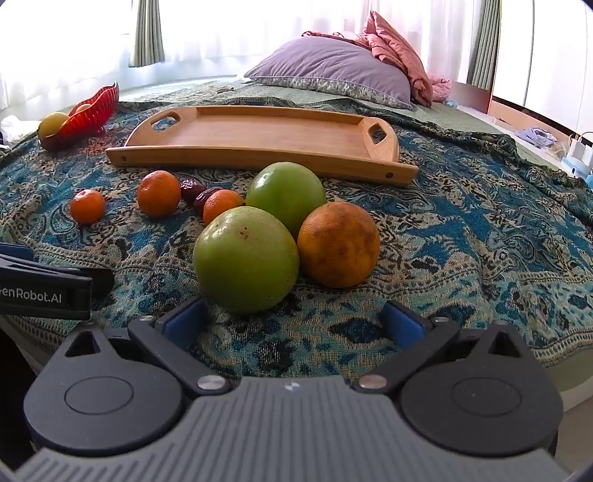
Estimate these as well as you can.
Q: How far is the spot at (158, 23) from where the picture was taken?
A: 121.6 centimeters
Q: Is an orange in the frame?
A: yes
Q: Find a purple pillow and give the pixel. Not visible? Then just say none.
A: (330, 70)
Q: How far does the empty wooden tray near (259, 130) sit from the spot at (374, 114)? Not visible? Then just say none.
A: 30.7 centimeters
